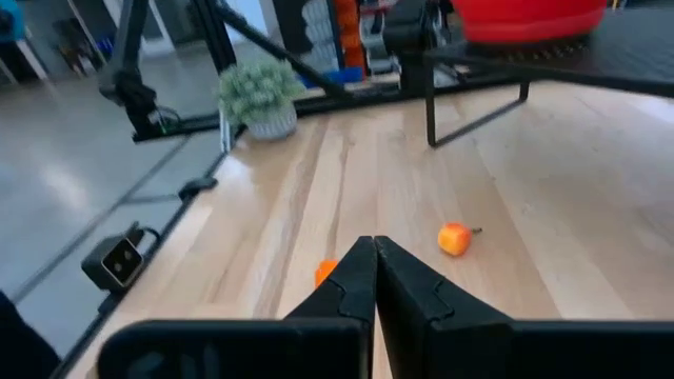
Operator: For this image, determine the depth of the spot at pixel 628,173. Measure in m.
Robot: 0.375 m.
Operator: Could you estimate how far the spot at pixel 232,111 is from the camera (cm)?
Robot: 58.4 cm.
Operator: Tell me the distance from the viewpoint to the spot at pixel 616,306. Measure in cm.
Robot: 25.6 cm.
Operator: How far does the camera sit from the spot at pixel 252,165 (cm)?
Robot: 57.5 cm.
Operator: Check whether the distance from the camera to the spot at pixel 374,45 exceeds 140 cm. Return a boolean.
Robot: True
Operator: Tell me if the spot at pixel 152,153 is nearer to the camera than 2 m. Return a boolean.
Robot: False
